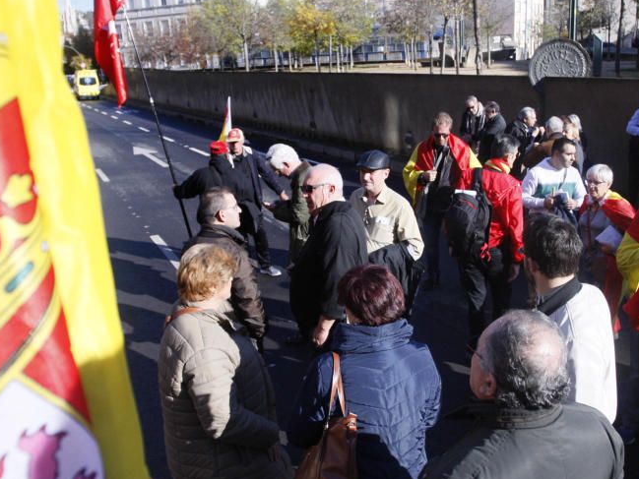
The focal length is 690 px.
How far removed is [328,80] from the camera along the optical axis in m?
18.1

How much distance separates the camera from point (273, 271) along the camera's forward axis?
25.6ft

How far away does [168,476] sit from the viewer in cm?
409

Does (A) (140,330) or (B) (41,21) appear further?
(A) (140,330)

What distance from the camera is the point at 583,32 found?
39.2m

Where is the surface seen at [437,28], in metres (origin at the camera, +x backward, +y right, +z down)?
(-40.12, 6.95, -12.45)

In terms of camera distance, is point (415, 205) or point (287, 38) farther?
point (287, 38)

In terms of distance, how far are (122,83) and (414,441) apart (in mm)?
5314

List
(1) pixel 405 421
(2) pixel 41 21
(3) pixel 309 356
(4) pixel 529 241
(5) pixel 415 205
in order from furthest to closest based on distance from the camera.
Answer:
(5) pixel 415 205 > (3) pixel 309 356 > (4) pixel 529 241 > (1) pixel 405 421 > (2) pixel 41 21

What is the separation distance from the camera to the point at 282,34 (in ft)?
144

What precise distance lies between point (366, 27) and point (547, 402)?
43407mm

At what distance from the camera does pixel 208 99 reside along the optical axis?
89.2 ft

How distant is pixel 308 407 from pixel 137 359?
358 centimetres

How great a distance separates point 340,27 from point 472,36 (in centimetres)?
773

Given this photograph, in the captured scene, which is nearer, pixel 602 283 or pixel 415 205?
pixel 602 283

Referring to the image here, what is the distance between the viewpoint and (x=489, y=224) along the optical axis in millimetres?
5034

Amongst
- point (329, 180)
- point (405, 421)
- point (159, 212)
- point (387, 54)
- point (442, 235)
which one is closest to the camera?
point (405, 421)

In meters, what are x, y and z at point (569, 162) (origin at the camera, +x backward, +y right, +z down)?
(-5.33, 1.96, -0.60)

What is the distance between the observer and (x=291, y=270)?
4241 mm

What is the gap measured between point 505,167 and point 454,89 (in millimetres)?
8551

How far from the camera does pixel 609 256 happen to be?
451 centimetres

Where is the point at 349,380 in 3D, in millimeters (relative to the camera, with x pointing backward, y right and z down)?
(-2405, 103, 487)

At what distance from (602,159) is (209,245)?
8528 mm
